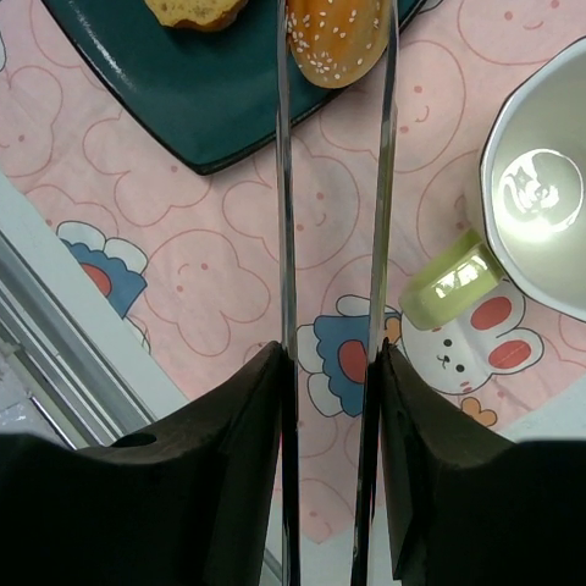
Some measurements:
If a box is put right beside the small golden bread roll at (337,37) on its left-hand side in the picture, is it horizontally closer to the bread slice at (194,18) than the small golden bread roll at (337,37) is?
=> Yes.
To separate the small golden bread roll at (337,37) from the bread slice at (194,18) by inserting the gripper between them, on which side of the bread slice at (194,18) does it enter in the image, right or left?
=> Right.
